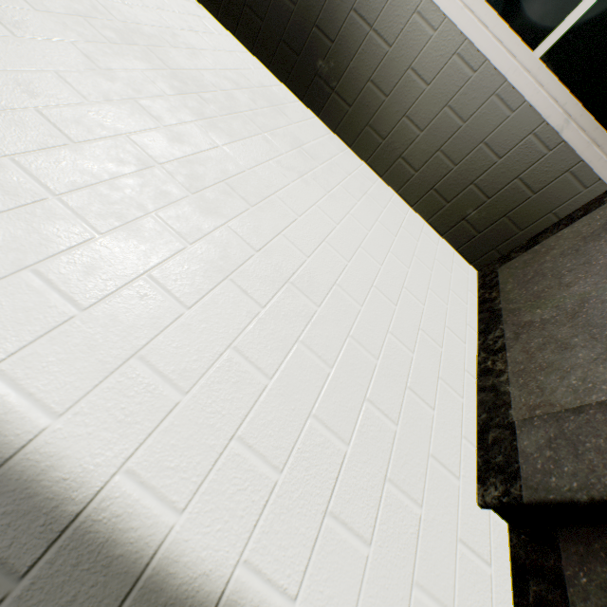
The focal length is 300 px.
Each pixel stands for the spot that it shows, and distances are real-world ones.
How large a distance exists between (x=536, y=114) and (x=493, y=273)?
3.29ft

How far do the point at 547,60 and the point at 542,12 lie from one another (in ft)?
0.77

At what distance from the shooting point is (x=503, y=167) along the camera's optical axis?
202 cm

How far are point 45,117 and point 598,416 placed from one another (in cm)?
211

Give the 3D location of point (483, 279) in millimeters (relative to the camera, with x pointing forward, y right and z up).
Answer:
(2297, 1360, 183)

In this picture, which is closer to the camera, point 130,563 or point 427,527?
point 130,563

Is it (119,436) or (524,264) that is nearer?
(119,436)

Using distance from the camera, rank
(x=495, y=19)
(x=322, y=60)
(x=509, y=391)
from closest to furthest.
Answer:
(x=509, y=391) < (x=495, y=19) < (x=322, y=60)

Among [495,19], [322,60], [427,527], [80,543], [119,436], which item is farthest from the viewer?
[322,60]

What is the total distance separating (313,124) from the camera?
221 cm

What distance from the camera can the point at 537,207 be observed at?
2062 millimetres

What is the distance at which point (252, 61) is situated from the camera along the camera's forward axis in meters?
2.21

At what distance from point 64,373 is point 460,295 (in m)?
2.12

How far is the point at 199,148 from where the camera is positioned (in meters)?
1.36

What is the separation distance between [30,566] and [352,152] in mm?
2581

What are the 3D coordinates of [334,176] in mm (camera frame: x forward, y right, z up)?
(1949, 198, 813)

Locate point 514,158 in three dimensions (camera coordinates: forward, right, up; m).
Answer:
(1.97, 1.37, 0.94)

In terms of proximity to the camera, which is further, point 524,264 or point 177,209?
point 524,264

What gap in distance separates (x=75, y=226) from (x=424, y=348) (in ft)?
4.83

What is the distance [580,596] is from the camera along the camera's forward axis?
900mm

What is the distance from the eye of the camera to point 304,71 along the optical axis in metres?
2.18

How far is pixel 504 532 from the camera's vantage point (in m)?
1.16

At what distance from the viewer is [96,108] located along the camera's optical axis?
3.76 ft
